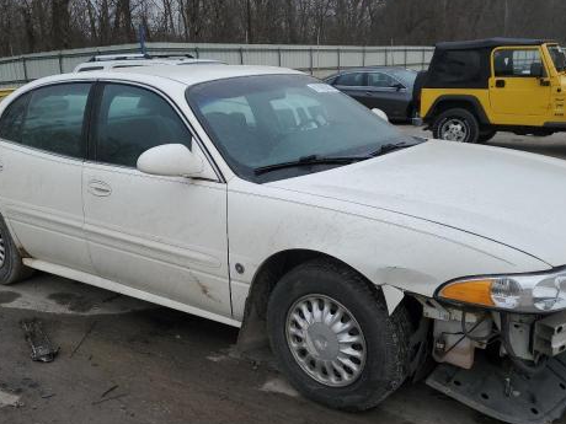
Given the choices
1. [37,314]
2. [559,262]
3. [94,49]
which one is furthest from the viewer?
[94,49]

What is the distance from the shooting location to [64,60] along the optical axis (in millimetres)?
26348

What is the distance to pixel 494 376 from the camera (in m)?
3.02

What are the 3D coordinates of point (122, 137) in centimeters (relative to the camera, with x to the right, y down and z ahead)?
(-97, -45, 396)

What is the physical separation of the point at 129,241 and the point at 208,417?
3.92ft

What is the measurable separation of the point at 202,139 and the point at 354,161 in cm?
84

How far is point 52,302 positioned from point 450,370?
2984mm

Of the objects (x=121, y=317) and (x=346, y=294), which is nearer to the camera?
(x=346, y=294)

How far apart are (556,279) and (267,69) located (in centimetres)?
252

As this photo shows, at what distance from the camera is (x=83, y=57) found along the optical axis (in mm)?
25539

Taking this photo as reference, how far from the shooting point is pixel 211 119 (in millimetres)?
3622

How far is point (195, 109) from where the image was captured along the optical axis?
12.0 ft

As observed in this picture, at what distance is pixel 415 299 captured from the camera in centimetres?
299

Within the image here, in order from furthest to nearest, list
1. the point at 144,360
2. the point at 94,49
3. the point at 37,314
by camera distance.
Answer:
the point at 94,49 > the point at 37,314 > the point at 144,360

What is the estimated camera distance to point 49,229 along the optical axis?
4.36 m

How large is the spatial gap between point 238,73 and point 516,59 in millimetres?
8129

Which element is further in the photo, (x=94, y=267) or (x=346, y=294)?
(x=94, y=267)

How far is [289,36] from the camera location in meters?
47.2

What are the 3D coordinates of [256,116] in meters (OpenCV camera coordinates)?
(-0.15, -0.55, 3.79)

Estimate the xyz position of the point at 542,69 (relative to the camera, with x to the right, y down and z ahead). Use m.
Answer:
(4.17, -2.30, 10.79)

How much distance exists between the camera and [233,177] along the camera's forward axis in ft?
11.0

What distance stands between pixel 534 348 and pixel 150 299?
223 cm

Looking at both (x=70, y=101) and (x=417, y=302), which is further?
(x=70, y=101)
